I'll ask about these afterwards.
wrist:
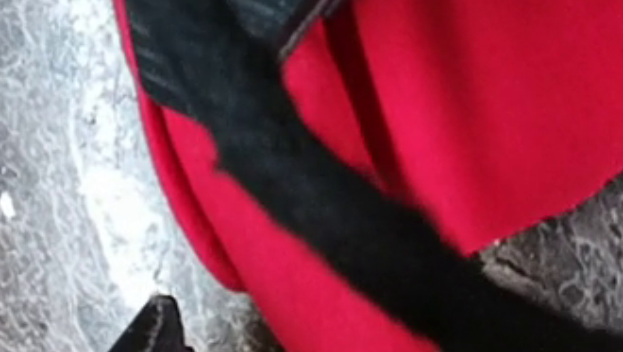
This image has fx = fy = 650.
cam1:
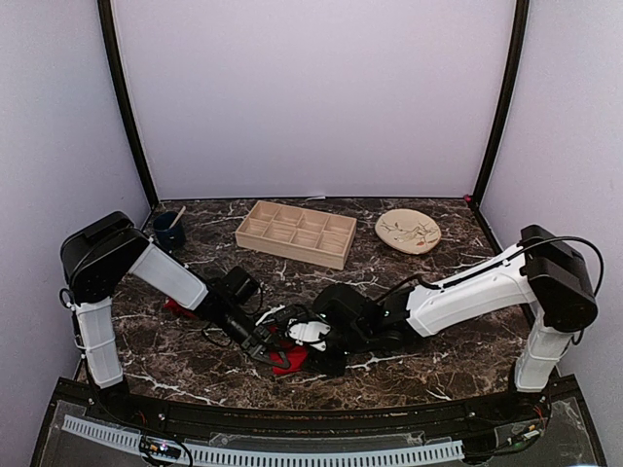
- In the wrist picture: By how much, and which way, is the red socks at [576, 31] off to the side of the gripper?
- 0.045 m to the right
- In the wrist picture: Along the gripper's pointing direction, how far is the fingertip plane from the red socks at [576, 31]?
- 0.055 m
